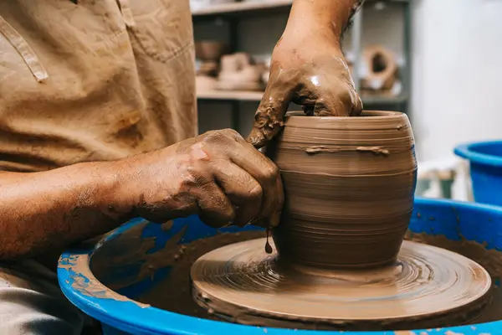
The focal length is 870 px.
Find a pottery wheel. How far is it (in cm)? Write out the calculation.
Position in the image: (339, 291)
Edge pixels: (193, 286), (487, 291)
Size in the image = sqrt((487 - 193)^2 + (291 - 286)^2) = 294 px
True size: about 29.3 cm
Distance from the camera = focal length * true size / size in the image = 870 * 29.3 / 294 = 86.7 cm
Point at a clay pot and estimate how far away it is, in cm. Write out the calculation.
Position in the image: (345, 188)
Edge pixels: (325, 267), (365, 111)
Size in the image = sqrt((365 - 325)^2 + (267 - 111)^2) = 161 px
True size: about 16.2 cm
Distance from the camera = focal length * true size / size in the image = 870 * 16.2 / 161 = 87.5 cm
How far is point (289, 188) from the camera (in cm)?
89.0
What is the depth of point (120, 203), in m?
0.87
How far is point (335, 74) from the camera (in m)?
0.90
